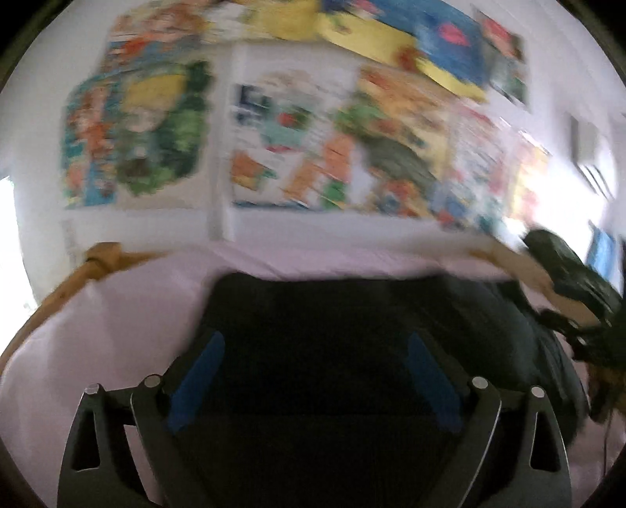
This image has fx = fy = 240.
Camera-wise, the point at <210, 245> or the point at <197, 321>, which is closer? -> It's the point at <197, 321>.
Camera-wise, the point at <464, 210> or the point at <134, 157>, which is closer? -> It's the point at <134, 157>.
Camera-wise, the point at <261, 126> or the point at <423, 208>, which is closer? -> It's the point at <261, 126>.
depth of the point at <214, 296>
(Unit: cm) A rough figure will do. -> About 29 cm from the camera.
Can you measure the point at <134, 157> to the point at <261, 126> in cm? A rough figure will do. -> Best guess: 31 cm.
